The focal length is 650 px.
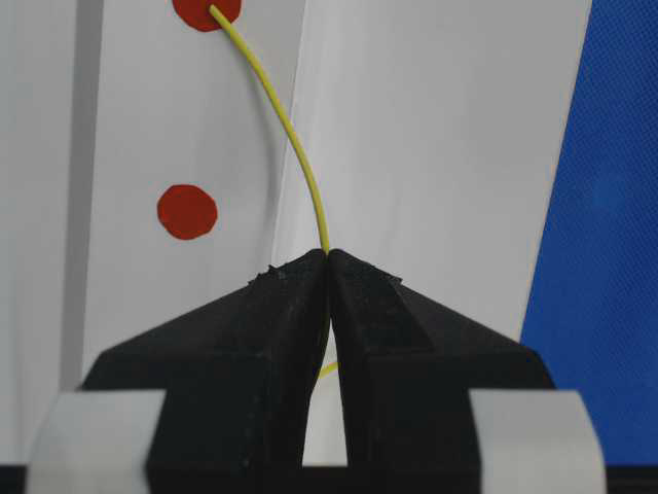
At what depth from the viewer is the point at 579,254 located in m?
0.218

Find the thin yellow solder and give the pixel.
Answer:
(293, 139)

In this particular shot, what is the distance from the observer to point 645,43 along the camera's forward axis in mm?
201

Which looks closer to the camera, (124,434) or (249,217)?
(124,434)

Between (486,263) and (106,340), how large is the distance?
12.2 centimetres

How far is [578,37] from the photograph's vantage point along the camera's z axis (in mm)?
198

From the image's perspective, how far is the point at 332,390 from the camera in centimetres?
22.4

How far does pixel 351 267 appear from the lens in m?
0.139

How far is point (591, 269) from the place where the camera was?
21.9 centimetres

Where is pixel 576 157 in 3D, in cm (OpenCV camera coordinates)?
(8.3, -2.7, 21.0)

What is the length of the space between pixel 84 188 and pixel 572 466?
6.90 inches

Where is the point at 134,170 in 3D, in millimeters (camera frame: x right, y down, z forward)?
(-52, -20, 185)

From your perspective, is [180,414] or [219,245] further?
[219,245]

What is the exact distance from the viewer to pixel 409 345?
3.33 inches

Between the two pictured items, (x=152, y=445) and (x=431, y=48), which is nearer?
(x=152, y=445)

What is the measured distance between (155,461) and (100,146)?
13.9 cm

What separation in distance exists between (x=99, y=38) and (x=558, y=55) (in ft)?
0.445

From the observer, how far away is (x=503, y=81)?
200 millimetres
